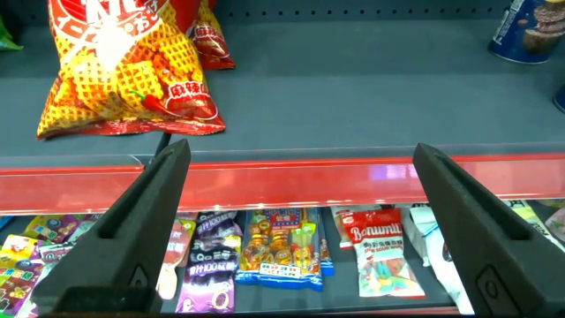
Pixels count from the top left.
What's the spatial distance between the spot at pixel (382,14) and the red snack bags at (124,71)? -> ~0.401m
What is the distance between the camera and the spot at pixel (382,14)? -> ~0.456m
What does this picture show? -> Two dark gripper fingers reach toward store shelves, with red and yellow snack bags and a blue can on the upper shelf and colorful packets on the lower one.
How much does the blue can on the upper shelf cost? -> I can't tell the can's price from this photo.
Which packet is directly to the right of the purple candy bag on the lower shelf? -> A blue and yellow packet
